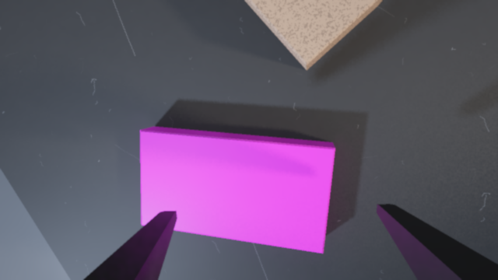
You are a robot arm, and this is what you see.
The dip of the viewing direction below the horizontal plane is 75°.
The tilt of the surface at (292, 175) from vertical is 90°.
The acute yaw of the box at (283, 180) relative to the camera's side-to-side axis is 3°.
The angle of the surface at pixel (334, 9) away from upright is 90°.
